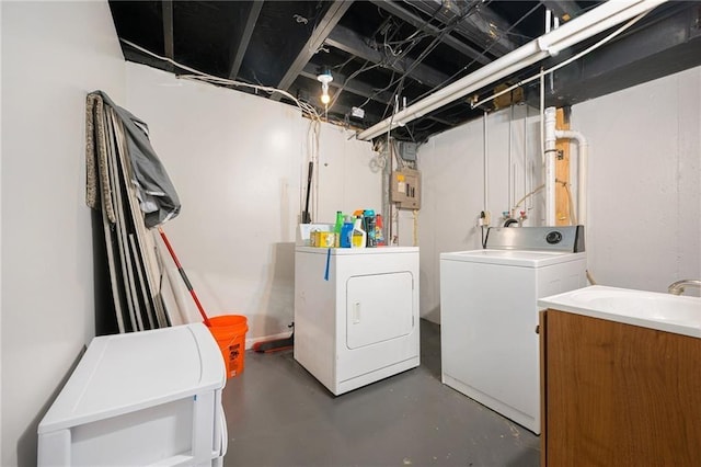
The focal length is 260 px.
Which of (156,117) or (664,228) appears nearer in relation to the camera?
(664,228)

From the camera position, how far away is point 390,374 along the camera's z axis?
1.97m

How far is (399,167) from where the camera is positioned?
3467mm

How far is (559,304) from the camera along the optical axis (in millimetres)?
966

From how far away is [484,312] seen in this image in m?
1.65

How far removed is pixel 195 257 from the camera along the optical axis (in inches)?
90.0

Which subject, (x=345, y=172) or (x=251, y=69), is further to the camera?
(x=345, y=172)

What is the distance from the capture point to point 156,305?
1327 millimetres

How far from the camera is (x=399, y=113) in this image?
2514 millimetres

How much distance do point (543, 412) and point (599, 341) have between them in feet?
1.26

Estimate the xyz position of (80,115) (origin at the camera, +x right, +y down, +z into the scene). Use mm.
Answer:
(-1120, -488, 1078)

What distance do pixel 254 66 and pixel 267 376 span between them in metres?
2.68

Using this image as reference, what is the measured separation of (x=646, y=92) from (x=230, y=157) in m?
3.26

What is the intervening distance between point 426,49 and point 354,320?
196 centimetres

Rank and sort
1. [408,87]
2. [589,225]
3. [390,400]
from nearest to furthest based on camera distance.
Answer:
[390,400]
[589,225]
[408,87]

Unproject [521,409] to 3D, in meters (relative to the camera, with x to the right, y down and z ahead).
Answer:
(0.97, 1.00, 1.47)

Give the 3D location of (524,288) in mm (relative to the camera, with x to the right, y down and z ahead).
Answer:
(971, 309, 1454)

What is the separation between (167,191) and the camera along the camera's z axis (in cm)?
144

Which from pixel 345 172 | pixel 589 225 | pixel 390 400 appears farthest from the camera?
pixel 345 172

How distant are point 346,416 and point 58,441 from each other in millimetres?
1341

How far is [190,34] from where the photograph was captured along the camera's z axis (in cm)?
203

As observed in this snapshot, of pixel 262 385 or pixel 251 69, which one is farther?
pixel 251 69

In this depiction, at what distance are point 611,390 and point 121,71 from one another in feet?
10.4
